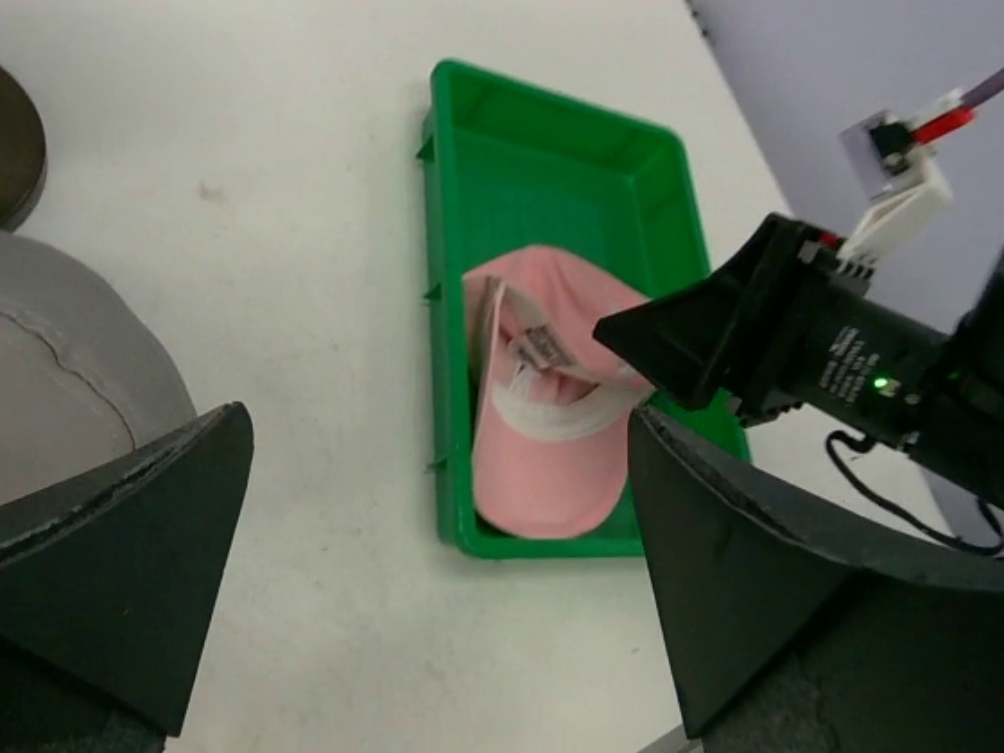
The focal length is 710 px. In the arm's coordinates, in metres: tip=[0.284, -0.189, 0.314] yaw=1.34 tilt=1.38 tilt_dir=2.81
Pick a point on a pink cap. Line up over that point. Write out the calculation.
Pink cap: at (560, 397)
Spot straight below the gripper: (222, 583)
Gap right in the image ≈ 0.216 m
Gap up in the image ≈ 0.145 m
Image right, in the arm's axes = (cos(yaw), sin(yaw)) = (cos(1.34), sin(1.34)) = (0.229, 0.973)
Image up, in the arm's axes = (-sin(yaw), cos(yaw)) = (-0.973, 0.229)
Move = gap right × image right + gap up × image up = 0.216 × (0.229, 0.973) + 0.145 × (-0.973, 0.229) = (-0.092, 0.243) m
Target = tip + move = (0.284, -0.189) + (-0.092, 0.243) = (0.192, 0.054) m
Length of the move = √((-0.092)² + 0.243²) = 0.260 m
Already lined up (within 0.02 m)? 0.260 ≥ 0.02, so no
